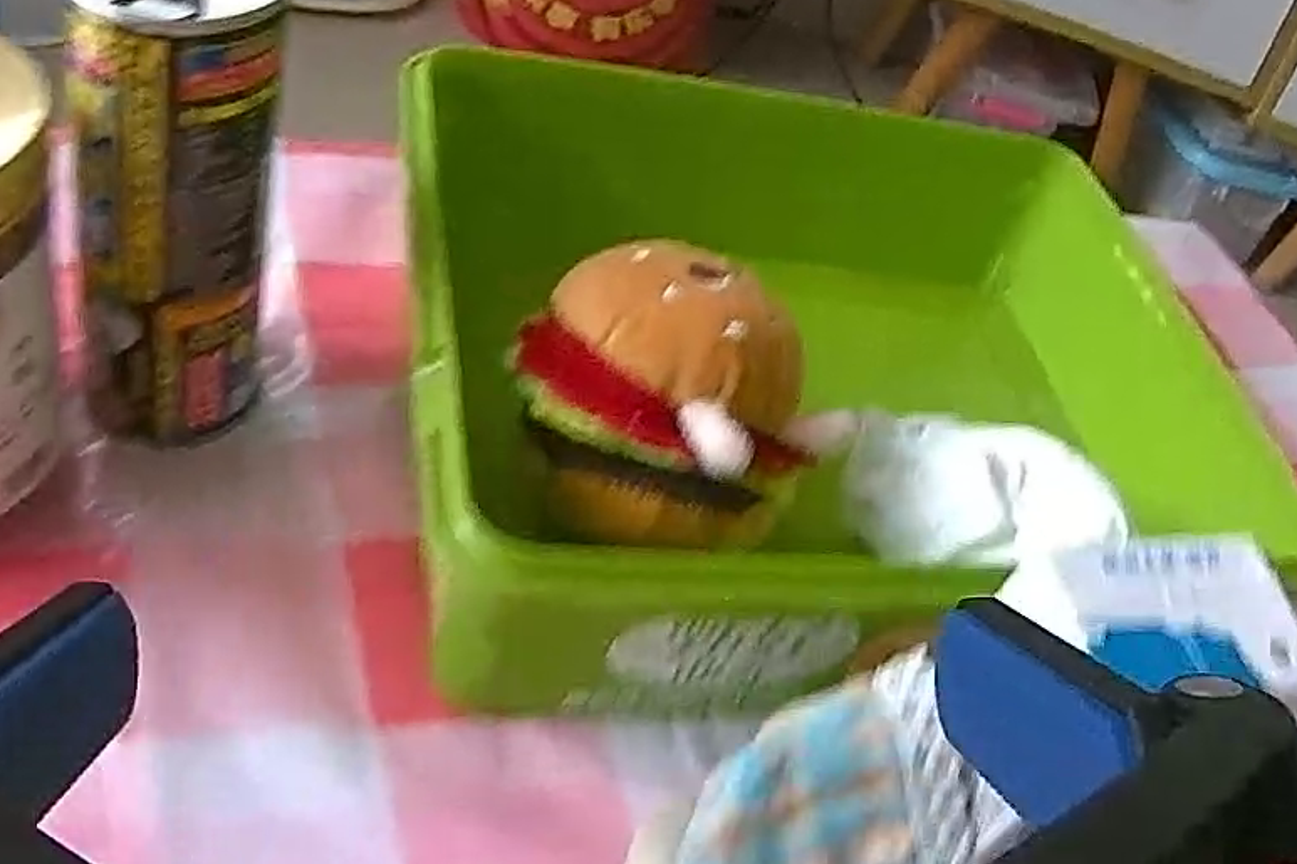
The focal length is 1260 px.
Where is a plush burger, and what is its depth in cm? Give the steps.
Pixel: (663, 371)
Endpoints: (551, 469), (795, 333)
Apparent size = √((795 − 551)² + (469 − 333)²) = 279 px
Real size ≈ 6.7 cm
Distance from the camera = focal length × real size ÷ apparent size = 1260 × 6.7 ÷ 279 = 30.3 cm
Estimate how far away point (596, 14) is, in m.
1.098
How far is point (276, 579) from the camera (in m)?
0.304
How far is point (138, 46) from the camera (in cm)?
25.2
